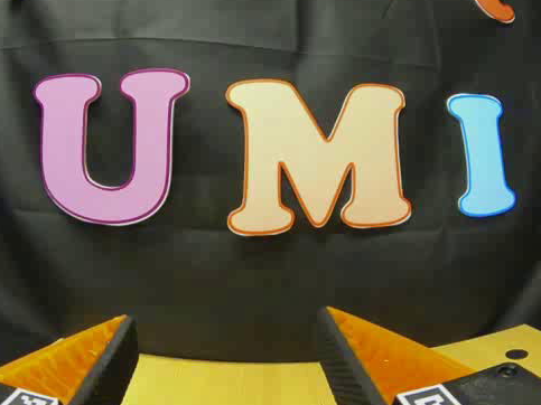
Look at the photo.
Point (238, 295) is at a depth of 64.7 centimetres.
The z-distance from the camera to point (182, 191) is 60.4 centimetres.
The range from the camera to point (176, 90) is 57.3 centimetres.
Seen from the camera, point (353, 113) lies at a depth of 61.1 centimetres.
